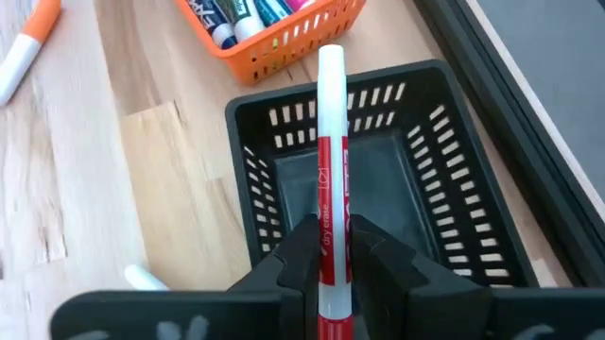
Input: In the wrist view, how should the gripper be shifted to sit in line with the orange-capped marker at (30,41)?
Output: left: 20 centimeters, up: 7 centimeters
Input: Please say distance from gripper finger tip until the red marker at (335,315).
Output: 3 centimeters
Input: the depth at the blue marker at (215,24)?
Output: 20 centimeters
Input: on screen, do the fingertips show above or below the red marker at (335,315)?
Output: above
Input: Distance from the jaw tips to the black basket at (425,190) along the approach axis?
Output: 7 centimeters
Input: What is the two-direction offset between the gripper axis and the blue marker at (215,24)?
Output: left: 7 centimeters, up: 8 centimeters
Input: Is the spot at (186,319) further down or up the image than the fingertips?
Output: down
